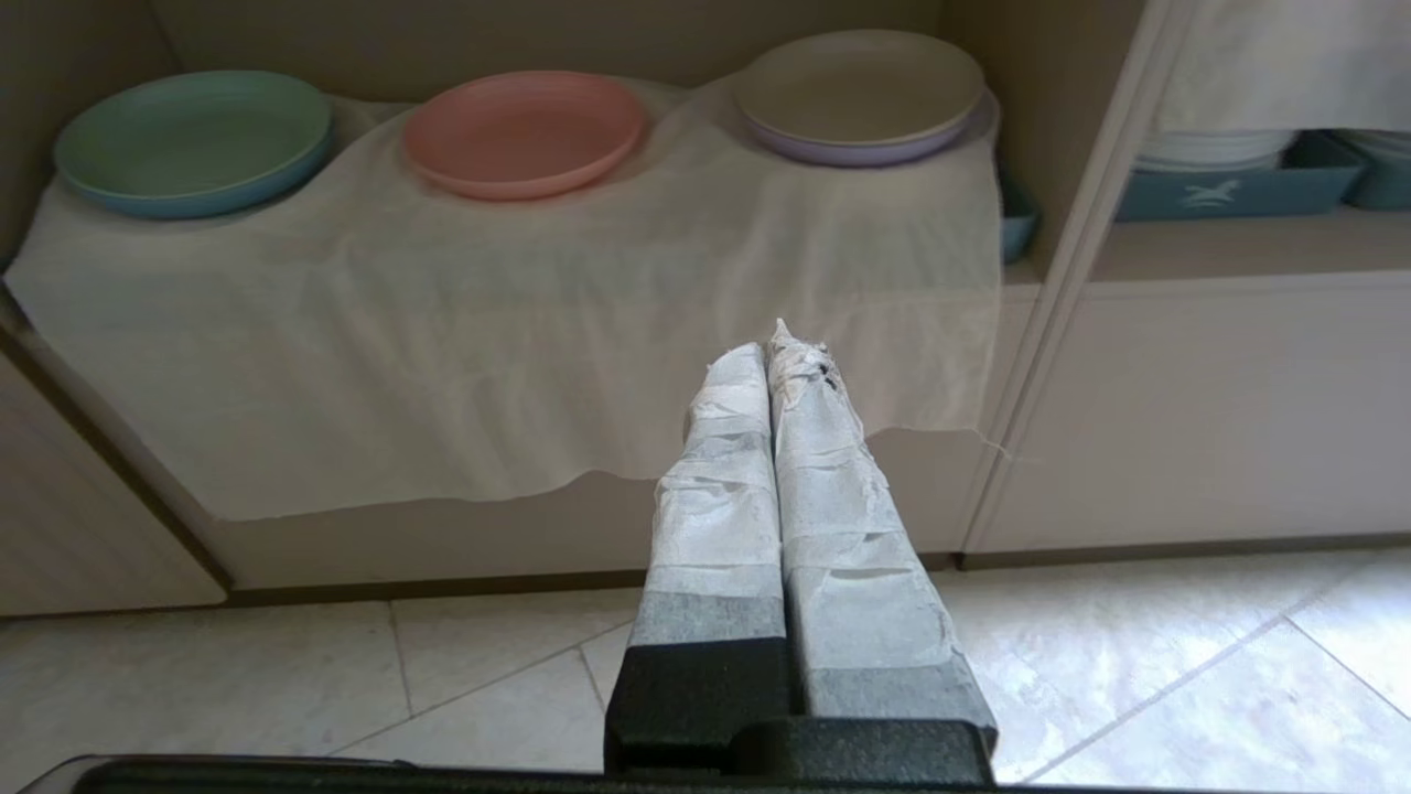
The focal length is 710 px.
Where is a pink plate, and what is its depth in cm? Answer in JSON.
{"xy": [521, 133], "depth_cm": 60.4}
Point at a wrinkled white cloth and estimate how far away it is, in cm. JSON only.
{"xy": [375, 343], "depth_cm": 54.2}
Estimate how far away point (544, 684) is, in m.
0.739
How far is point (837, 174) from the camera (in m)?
0.524
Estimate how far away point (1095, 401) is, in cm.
62.3
